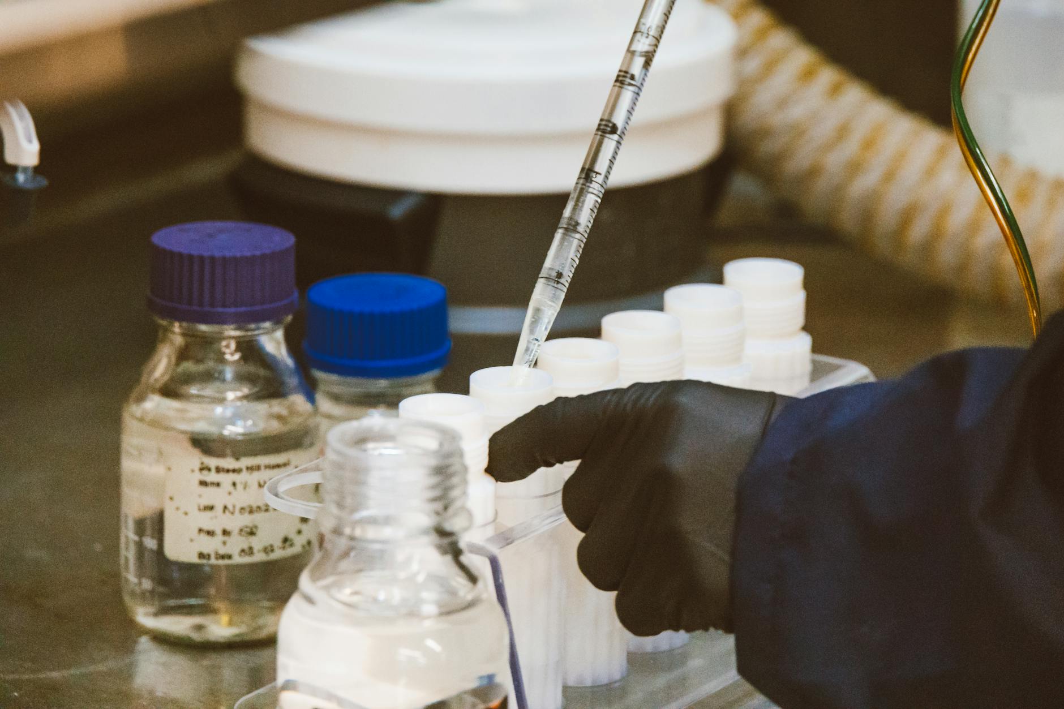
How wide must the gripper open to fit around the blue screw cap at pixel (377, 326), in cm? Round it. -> 5 centimetres
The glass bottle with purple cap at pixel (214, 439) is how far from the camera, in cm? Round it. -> 74 centimetres
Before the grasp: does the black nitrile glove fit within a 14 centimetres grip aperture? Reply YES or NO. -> YES
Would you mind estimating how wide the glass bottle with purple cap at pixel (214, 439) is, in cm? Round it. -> 7 centimetres
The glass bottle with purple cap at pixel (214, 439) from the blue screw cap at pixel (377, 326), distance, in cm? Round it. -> 7 centimetres
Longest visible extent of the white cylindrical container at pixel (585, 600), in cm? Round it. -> 12 centimetres
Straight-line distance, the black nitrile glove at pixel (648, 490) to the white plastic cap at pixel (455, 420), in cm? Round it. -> 7 centimetres
